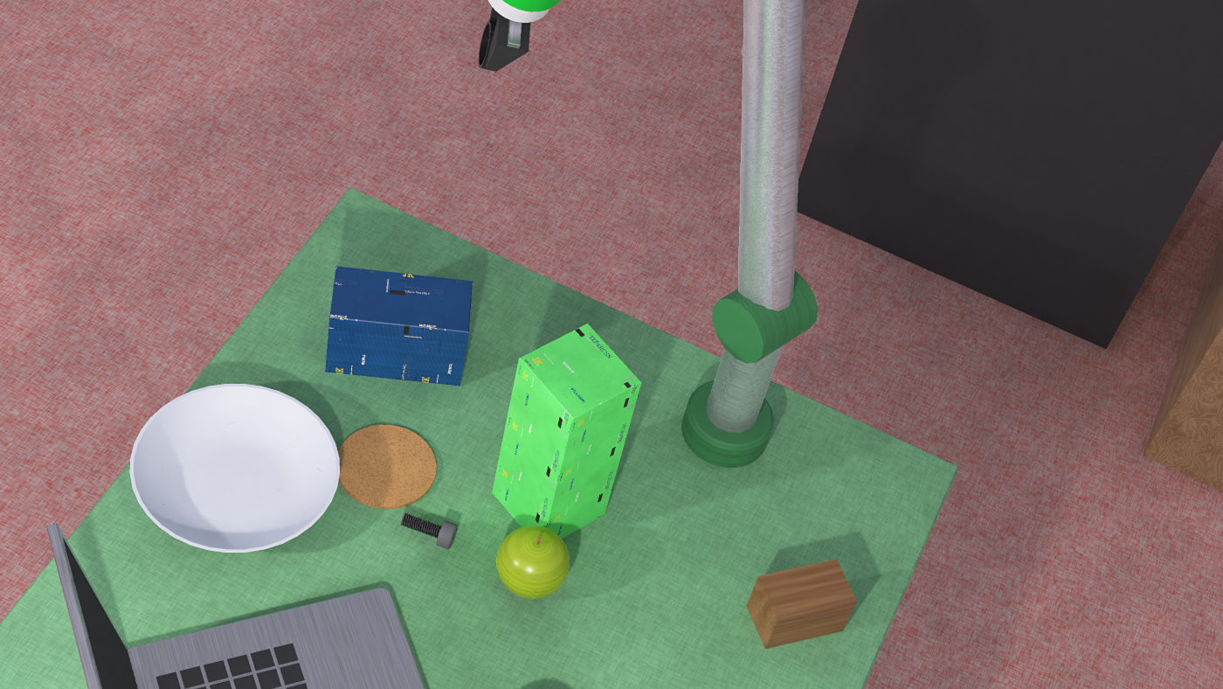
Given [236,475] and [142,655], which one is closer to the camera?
[142,655]

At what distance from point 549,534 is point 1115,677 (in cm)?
110.7

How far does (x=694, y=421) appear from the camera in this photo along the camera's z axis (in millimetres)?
1815

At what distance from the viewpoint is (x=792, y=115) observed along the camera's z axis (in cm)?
157.5

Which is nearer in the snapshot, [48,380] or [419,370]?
[419,370]

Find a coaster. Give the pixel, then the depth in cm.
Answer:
(386, 467), 176.6 cm

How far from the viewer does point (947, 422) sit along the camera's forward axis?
8.986 ft

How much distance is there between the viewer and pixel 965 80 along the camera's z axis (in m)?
2.648

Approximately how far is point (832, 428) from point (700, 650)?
0.282 metres

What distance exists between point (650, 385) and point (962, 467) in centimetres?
93.3

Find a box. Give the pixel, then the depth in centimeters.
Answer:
[398,326], 177.4 centimeters

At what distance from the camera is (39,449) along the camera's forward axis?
8.131 feet

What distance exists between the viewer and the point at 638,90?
10.013 feet

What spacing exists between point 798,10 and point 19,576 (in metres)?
1.299

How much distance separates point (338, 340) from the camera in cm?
179.0

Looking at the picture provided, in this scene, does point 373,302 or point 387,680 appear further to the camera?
point 373,302

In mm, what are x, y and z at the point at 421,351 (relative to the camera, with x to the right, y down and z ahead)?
(-170, 6, 1801)

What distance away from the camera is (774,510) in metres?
1.810

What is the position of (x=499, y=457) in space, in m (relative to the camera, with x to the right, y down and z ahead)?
(-0.096, 0.097, 1.731)
